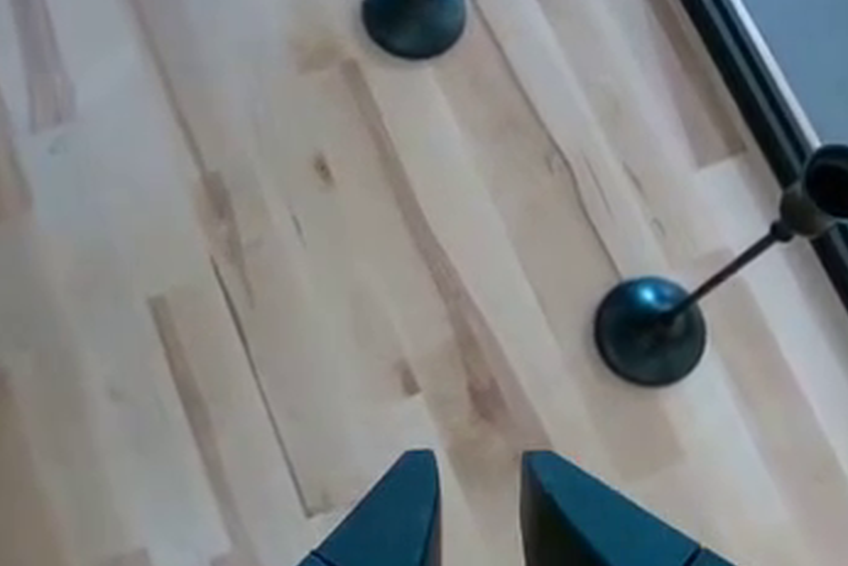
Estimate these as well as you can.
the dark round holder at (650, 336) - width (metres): 0.07
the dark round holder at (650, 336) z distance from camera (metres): 0.47
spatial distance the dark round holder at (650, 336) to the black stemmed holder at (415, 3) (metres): 0.26
